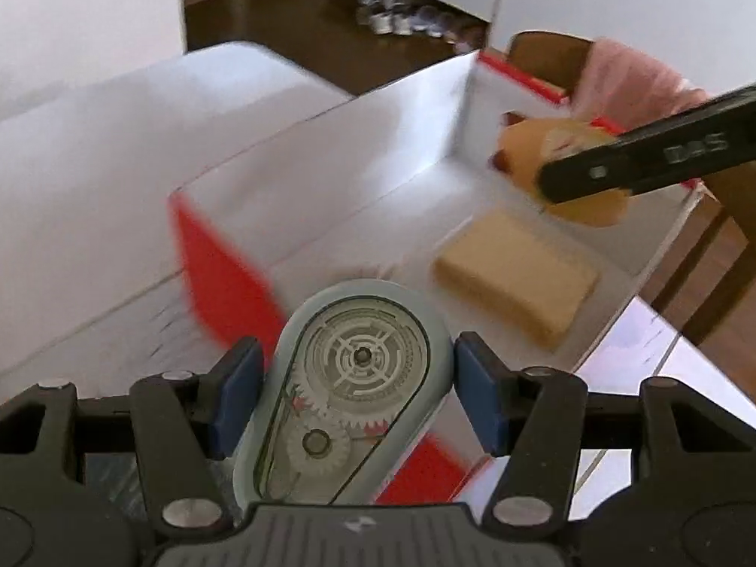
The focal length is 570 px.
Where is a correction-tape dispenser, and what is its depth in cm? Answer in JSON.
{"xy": [350, 388], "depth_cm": 13.0}
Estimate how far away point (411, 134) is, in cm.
47.9
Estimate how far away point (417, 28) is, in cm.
230.5
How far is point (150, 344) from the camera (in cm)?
34.6
